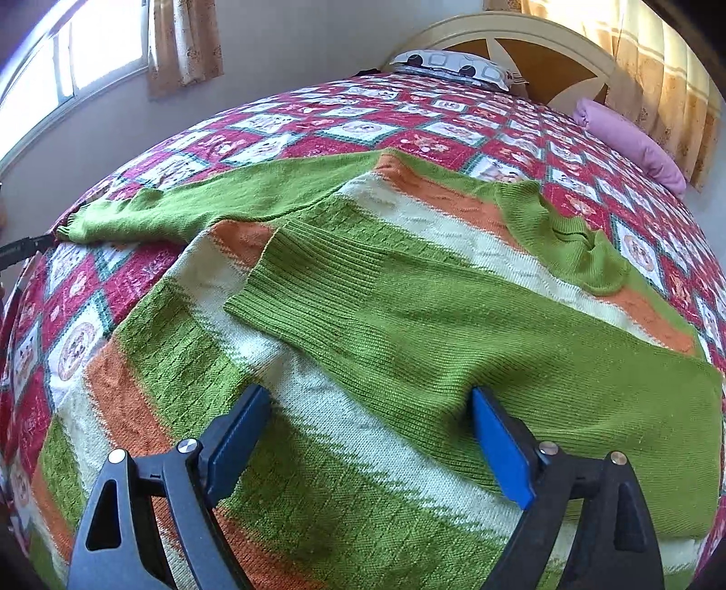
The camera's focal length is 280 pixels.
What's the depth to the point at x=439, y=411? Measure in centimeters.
9.6 centimeters
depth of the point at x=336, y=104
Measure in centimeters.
44.0 centimeters
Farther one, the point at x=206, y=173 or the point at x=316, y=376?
the point at x=206, y=173
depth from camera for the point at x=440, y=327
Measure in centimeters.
12.9 centimeters
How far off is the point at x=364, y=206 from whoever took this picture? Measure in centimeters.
18.8 centimeters
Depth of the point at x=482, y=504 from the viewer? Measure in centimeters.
7.8 centimeters
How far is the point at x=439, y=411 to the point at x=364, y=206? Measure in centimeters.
14.7 centimeters
